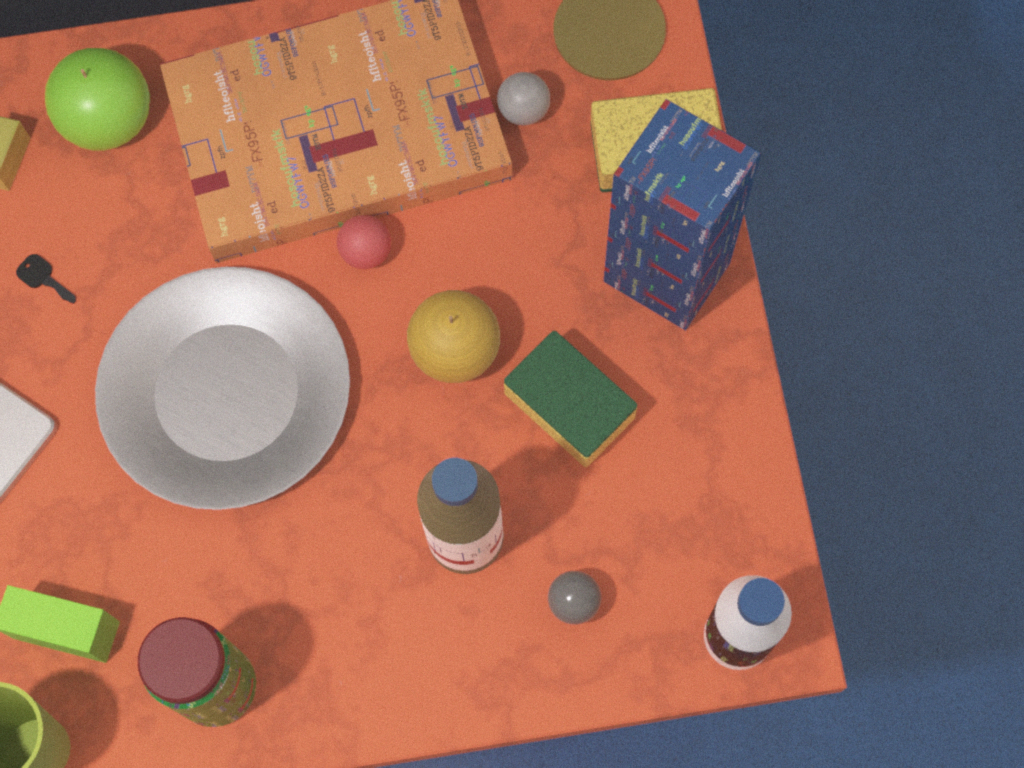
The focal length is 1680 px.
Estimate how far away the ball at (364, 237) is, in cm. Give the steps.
Actual span ≈ 4.1 cm
Opposite edges: (364, 215), (364, 268)
Apparent span = 268 − 215 = 53 px
Depth = focal length × actual span ÷ apparent span = 1680 × 4.1 ÷ 53 = 130.0 cm
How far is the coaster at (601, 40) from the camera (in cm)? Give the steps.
Actual span ≈ 9.0 cm
Opposite edges: (555, 40), (663, 40)
Apparent span = 663 − 555 = 108 px
Depth = focal length × actual span ÷ apparent span = 1680 × 9.0 ÷ 108 = 140.0 cm
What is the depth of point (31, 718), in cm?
122.9
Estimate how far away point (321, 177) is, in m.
1.334
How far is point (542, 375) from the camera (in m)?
1.278
